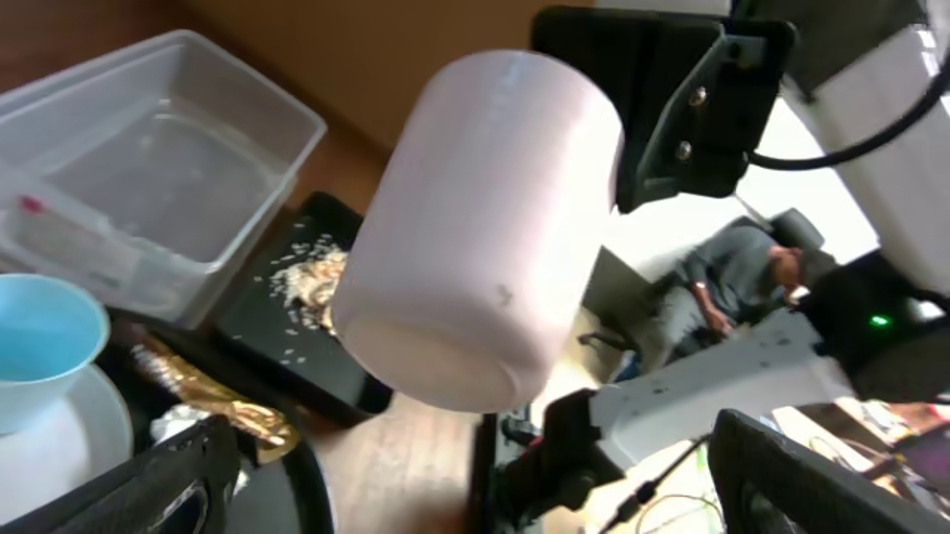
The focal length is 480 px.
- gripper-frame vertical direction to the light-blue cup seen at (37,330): down
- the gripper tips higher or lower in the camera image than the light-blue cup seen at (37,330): lower
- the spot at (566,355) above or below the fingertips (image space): above
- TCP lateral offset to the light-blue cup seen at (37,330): 0.274 m left
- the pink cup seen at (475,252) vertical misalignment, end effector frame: 0.028 m up
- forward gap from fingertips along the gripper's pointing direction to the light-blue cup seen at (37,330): 0.180 m
